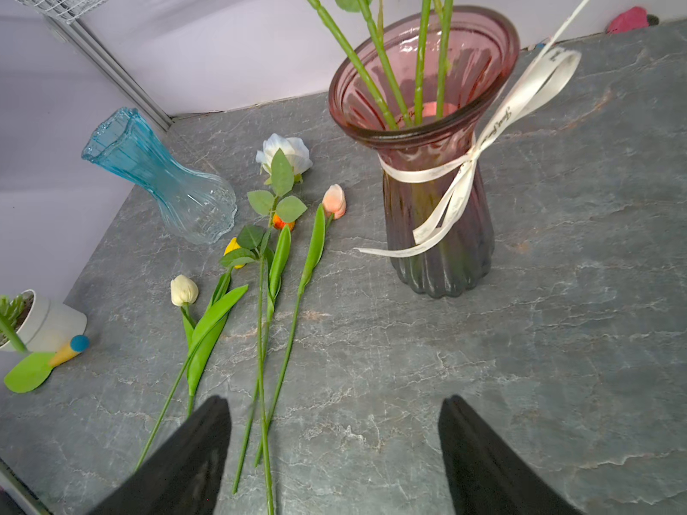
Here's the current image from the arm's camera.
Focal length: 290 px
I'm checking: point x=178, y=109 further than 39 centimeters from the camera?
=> yes
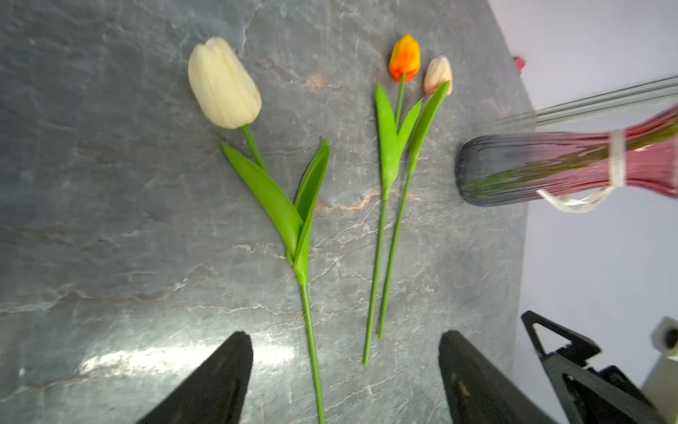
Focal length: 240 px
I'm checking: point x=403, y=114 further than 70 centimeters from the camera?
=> no
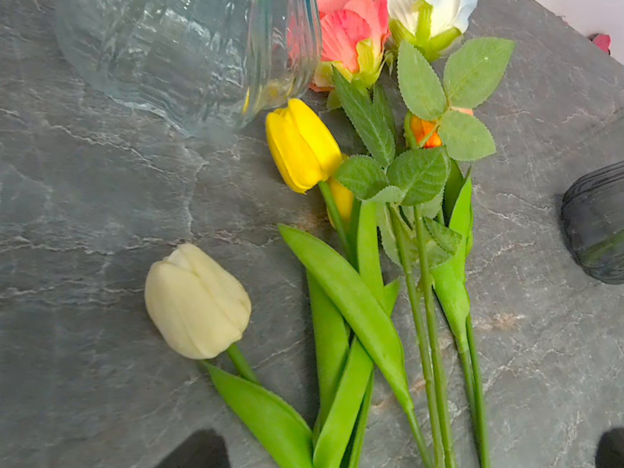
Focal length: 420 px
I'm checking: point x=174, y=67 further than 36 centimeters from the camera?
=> no
